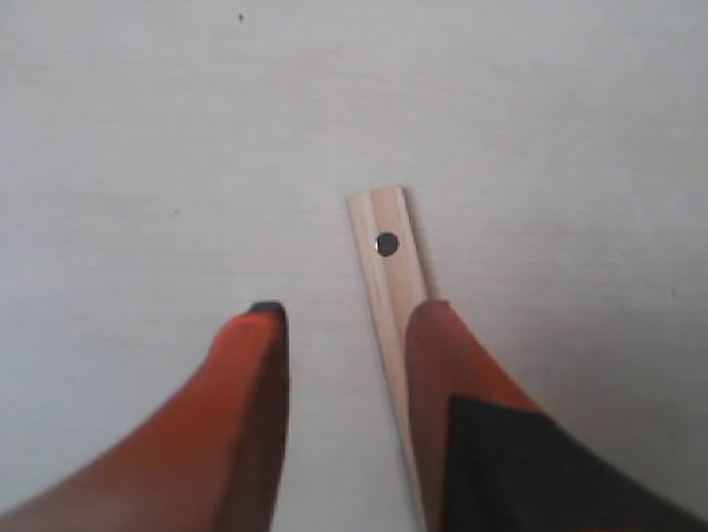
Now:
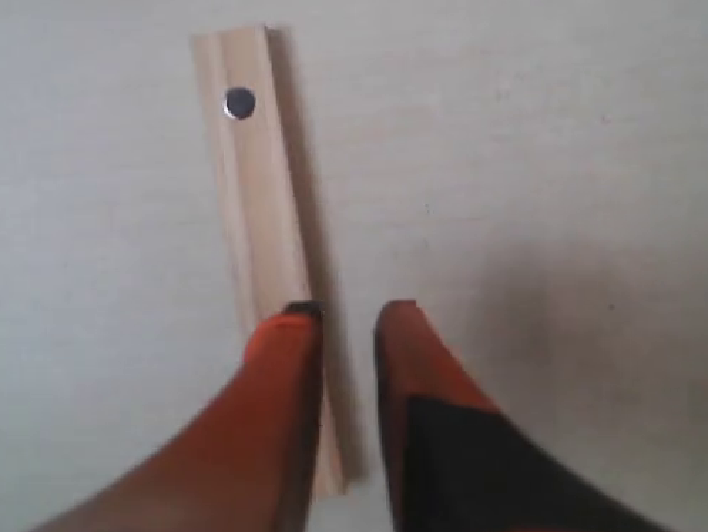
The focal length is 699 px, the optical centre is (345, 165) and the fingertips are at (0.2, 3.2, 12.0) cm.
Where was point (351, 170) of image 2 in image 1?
[481, 303]
